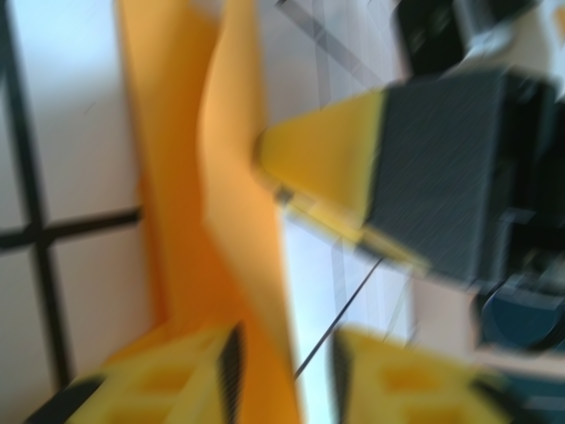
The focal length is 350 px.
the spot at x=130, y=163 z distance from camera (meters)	0.10
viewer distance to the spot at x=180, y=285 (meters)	0.11
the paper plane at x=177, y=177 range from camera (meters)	0.11
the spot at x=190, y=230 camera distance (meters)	0.11
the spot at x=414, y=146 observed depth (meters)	0.09
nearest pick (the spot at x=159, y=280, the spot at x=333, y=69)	spot at x=159, y=280
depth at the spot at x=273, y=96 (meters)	0.17
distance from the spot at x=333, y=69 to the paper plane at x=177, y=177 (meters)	0.20
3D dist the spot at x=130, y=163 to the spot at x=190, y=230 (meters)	0.03
